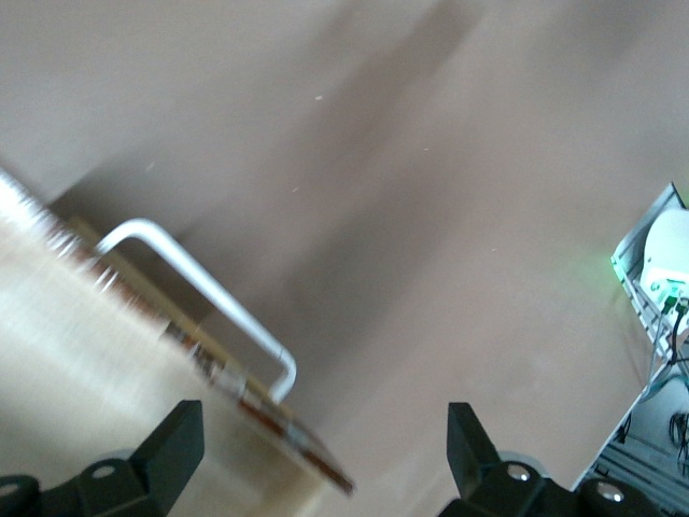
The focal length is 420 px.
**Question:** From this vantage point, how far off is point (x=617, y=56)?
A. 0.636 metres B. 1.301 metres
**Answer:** A

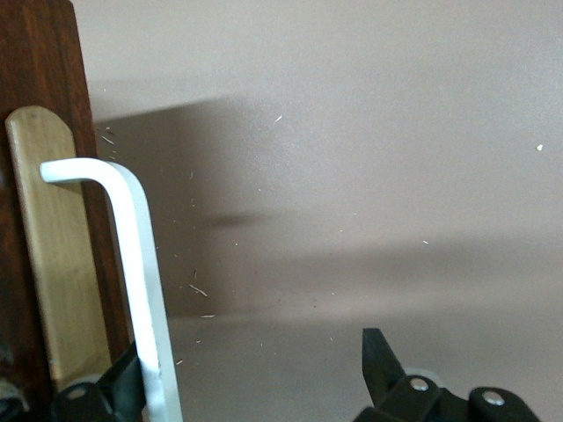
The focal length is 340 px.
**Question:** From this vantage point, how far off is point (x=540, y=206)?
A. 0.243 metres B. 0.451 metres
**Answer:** A

